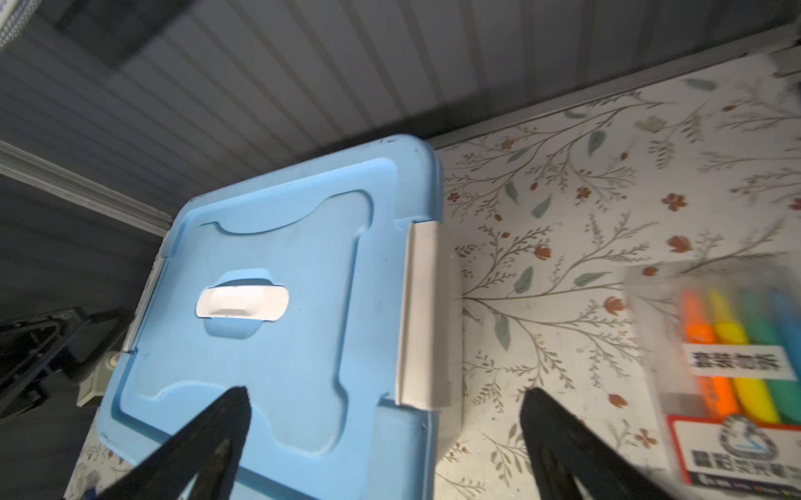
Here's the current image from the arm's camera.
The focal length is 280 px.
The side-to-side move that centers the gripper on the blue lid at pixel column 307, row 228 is 5.8 centimeters left.
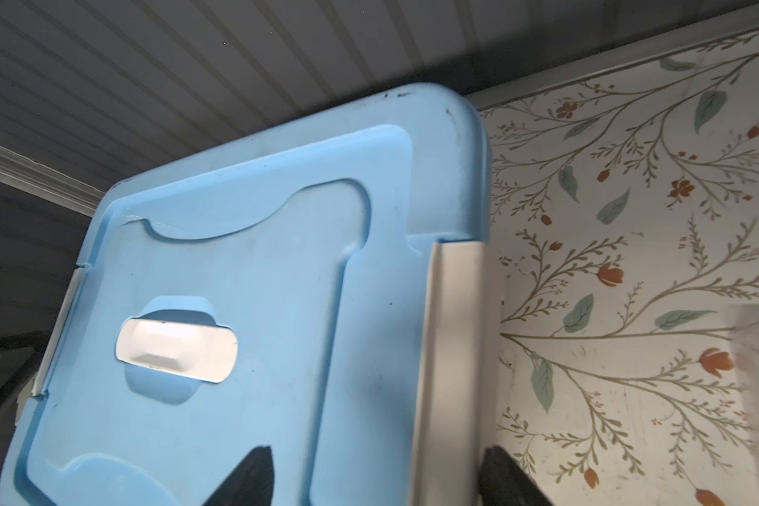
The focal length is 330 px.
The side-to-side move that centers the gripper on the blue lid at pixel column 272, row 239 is 4.9 centimeters left.
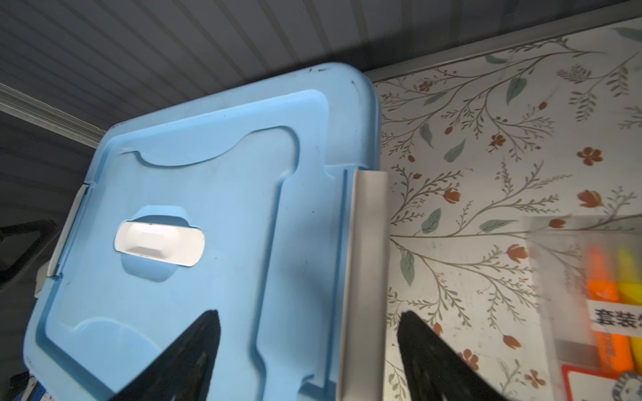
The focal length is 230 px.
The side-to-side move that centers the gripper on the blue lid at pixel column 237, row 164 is 4.7 centimeters left.
